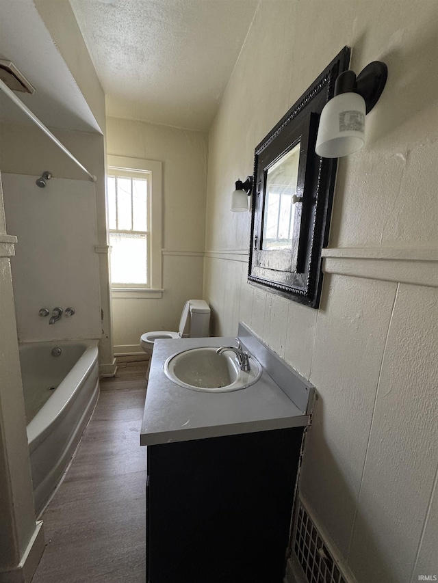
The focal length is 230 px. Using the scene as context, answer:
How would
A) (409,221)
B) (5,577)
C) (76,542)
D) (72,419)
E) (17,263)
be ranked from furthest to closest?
(17,263) > (72,419) > (76,542) > (5,577) > (409,221)

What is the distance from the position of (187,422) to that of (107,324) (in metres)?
1.95

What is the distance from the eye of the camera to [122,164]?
2.53m

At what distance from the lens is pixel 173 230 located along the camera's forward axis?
9.12ft

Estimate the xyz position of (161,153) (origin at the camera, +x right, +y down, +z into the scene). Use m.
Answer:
(-0.64, -1.55, 2.62)

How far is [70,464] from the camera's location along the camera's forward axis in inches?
56.8

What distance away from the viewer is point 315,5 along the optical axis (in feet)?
2.64

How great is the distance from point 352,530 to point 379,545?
10 centimetres

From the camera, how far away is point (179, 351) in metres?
1.27

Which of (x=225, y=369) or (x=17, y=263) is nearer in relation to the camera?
(x=225, y=369)

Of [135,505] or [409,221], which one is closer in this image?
[409,221]

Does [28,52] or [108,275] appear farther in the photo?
[108,275]

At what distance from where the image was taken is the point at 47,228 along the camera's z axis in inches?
81.3

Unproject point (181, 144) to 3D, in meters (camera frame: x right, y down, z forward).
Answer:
(-0.42, -1.67, 2.65)

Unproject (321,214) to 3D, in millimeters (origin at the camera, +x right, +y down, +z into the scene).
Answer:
(334, -249, 757)

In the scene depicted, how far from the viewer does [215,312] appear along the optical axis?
2277 millimetres

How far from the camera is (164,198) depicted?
107 inches

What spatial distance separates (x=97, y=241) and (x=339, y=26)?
2177mm

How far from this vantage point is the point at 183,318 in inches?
99.1

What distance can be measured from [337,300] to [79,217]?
2284 millimetres

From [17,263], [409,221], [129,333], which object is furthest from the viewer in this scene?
[129,333]

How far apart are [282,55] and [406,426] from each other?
1450 mm

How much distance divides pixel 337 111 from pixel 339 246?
34 cm
